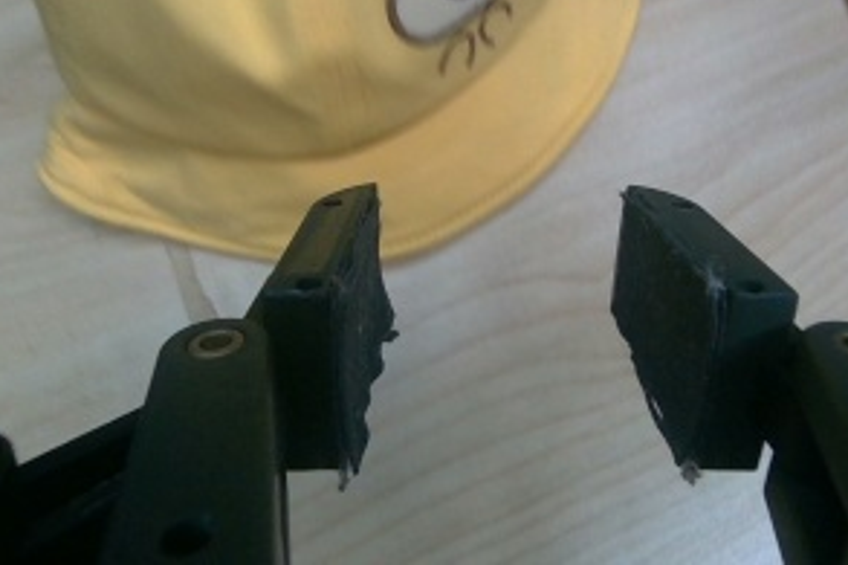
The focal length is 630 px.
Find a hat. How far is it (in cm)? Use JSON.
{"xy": [328, 30], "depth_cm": 15.1}
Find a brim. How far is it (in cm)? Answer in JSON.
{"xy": [461, 163], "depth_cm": 20.0}
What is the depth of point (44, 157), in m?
0.20
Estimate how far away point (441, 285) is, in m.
0.20
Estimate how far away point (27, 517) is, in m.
0.06
